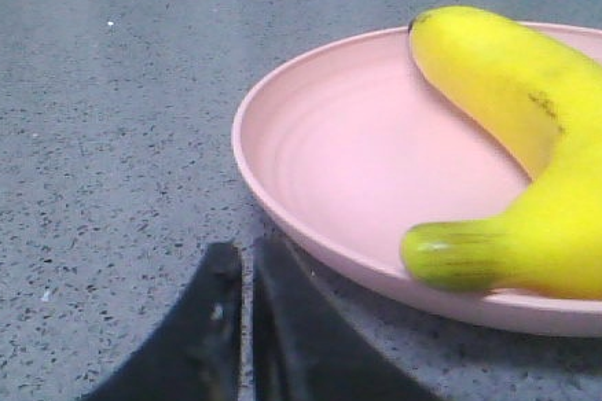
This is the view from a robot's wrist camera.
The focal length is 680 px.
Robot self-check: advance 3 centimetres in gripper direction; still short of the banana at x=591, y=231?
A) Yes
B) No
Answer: A) Yes
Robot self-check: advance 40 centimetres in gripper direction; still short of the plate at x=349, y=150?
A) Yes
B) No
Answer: B) No
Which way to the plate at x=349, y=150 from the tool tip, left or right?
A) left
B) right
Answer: B) right
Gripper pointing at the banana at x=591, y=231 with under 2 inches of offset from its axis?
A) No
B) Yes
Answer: A) No
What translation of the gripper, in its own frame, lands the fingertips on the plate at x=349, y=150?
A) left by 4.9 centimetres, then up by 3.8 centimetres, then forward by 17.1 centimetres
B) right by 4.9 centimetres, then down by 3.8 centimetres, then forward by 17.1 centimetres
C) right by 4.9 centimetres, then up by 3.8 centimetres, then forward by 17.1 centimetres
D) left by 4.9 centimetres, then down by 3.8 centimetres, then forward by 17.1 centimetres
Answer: B) right by 4.9 centimetres, then down by 3.8 centimetres, then forward by 17.1 centimetres
